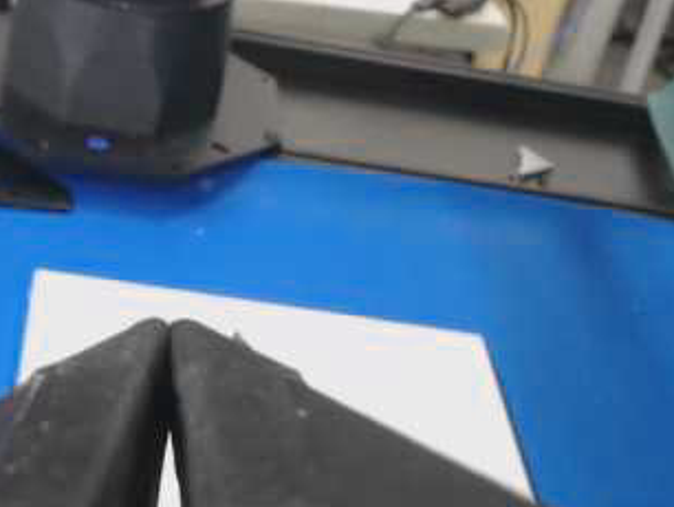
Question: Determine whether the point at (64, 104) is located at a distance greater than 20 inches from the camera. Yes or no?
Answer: yes

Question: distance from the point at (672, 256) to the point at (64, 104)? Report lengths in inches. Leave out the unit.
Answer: 14.1

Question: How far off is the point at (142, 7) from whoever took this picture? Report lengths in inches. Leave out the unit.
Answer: 27.4

